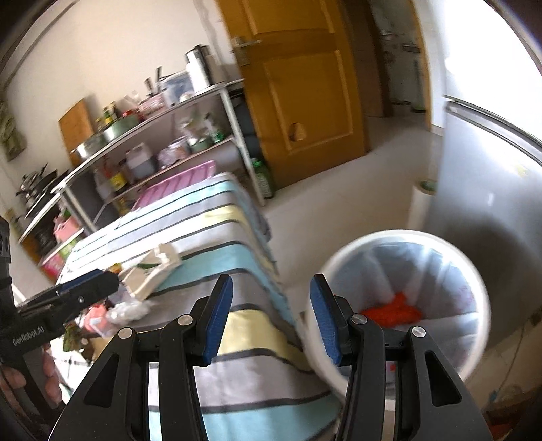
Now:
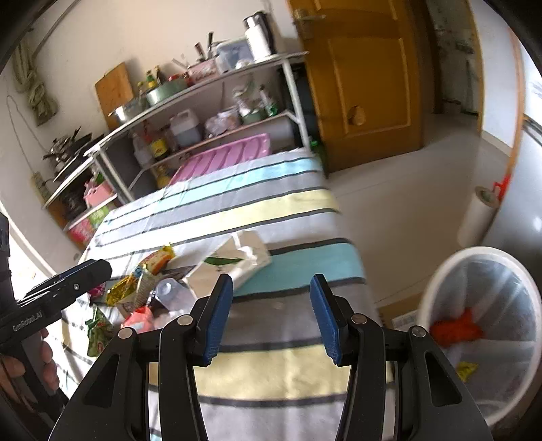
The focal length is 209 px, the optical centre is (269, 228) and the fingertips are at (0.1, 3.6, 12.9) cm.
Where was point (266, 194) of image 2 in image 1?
[188, 215]
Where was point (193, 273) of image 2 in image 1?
[129, 276]
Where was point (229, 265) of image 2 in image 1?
[151, 268]
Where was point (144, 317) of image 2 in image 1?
[100, 312]
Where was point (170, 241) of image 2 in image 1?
[121, 259]
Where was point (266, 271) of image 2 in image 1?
[179, 271]
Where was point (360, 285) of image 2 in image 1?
[244, 275]
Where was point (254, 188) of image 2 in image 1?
[181, 212]
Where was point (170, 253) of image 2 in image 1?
[119, 268]
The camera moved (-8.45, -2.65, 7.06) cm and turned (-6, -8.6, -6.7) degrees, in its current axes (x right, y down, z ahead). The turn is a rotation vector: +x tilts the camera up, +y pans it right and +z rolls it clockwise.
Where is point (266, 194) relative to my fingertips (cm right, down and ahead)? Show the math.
Match in image 1: (188, 215)
Lens distortion: too large to triangulate
Estimated depth ≈ 31.4 cm
Right of the camera = (x − centre x) × depth / focal length = (266 − 269) × 31.4 / 209 = -0.5 cm
Down from the camera = (y − centre y) × depth / focal length = (194 − 228) × 31.4 / 209 = -5.1 cm
Offset = (right, down, depth) − fingertips = (-0.5, -5.1, 31.4) − (0.1, 3.6, 12.9) = (-0.6, -8.7, 18.5) cm
Is that point where the fingertips would close? no
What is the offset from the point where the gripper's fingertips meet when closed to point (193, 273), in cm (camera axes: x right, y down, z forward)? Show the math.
Match in image 1: (129, 276)
Lens distortion: too large to triangulate
Estimated depth ≈ 19.4 cm
Right of the camera ≈ -7.5 cm
Down from the camera ≈ 4.4 cm
Offset = (right, down, depth) − fingertips = (-7.5, 4.4, 19.4) − (0.1, 3.6, 12.9) = (-7.6, 0.8, 6.5) cm
Is that point where the fingertips would close? no
